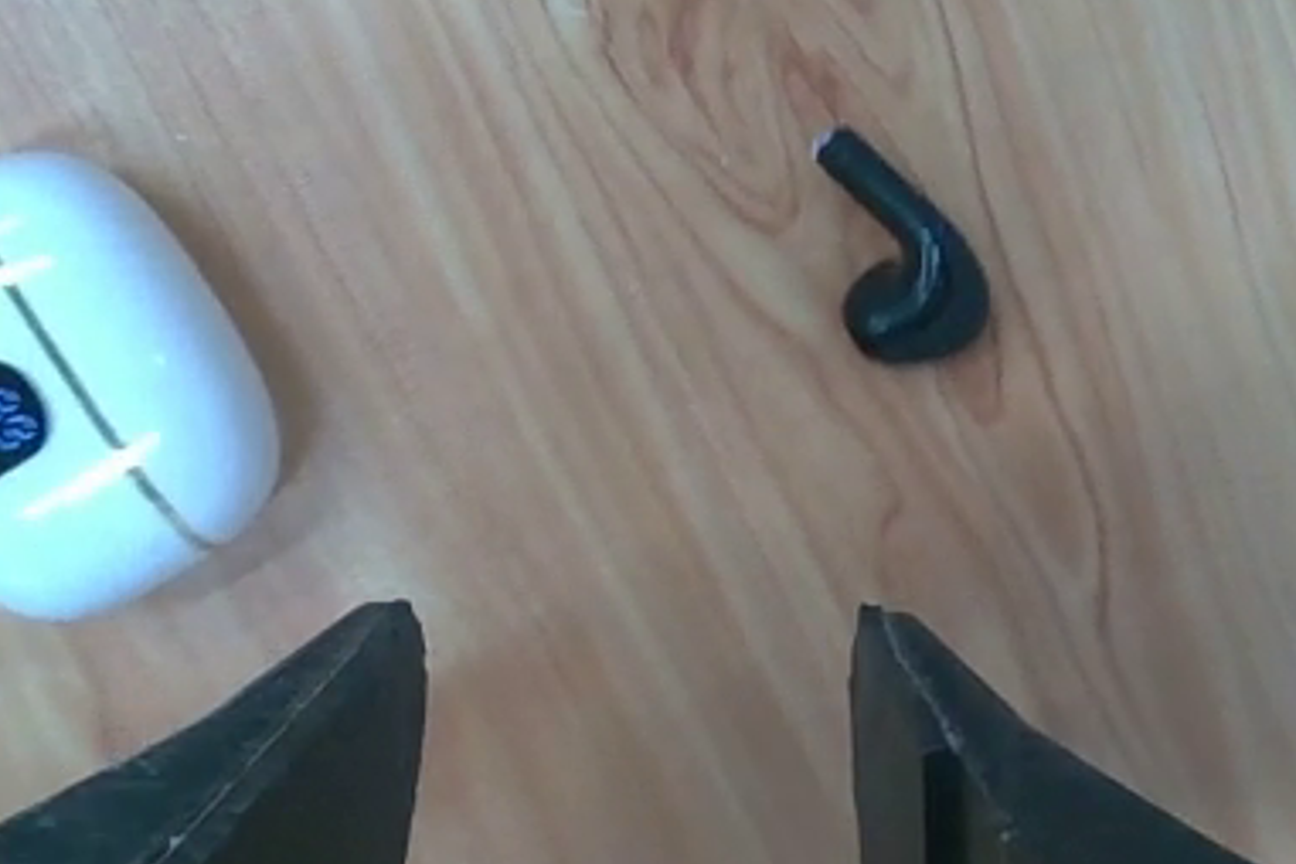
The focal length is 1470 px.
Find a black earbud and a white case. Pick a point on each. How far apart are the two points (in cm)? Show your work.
Black earbud: at (916, 307), depth: about 18.2 cm
White case: at (25, 273), depth: about 16.5 cm
Offset across the image: about 10.4 cm
Depth offset = 18.2 - 16.5 = 1.7 cm
Distance = sqrt(offset across the image^2 + depth offset^2) = sqrt(10.4^2 + 1.7^2) = 10.5 cm
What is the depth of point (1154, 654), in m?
0.20
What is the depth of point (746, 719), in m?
0.20
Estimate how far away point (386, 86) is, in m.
0.18
